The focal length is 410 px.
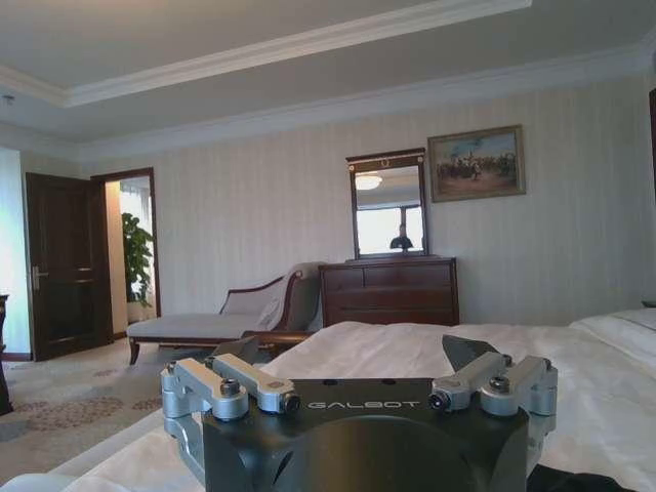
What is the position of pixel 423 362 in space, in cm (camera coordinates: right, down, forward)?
(27.8, 33.3, 120.7)

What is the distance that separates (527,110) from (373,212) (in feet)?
5.13

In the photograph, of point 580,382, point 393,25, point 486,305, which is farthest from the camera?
point 486,305

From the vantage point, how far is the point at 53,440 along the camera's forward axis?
223.3 centimetres

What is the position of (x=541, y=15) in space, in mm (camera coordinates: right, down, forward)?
(1407, -1569, 2685)

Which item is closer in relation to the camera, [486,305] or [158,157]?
[486,305]

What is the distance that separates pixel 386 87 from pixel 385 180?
2.755ft

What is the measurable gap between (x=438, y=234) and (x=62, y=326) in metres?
4.03

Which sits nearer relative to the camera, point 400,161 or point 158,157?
point 400,161

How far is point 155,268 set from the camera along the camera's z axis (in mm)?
4532

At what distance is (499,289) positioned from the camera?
137.70 inches

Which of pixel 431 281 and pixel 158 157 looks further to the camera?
pixel 158 157

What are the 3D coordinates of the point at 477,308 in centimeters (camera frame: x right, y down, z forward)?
(128.7, 50.3, 355.3)

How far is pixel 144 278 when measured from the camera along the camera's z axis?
5.02 metres

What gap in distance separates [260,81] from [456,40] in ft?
5.17

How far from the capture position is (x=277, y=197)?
4.08 m

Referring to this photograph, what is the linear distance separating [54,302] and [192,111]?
2495 millimetres

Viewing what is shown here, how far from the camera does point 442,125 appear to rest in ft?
11.89

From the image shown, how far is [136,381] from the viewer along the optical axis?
318.1 centimetres

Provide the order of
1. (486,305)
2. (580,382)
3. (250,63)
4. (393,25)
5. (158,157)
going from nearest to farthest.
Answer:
(580,382) → (393,25) → (250,63) → (486,305) → (158,157)

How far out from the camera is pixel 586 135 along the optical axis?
3.30 meters

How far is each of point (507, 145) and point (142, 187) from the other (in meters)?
3.90

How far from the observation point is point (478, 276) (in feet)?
11.64
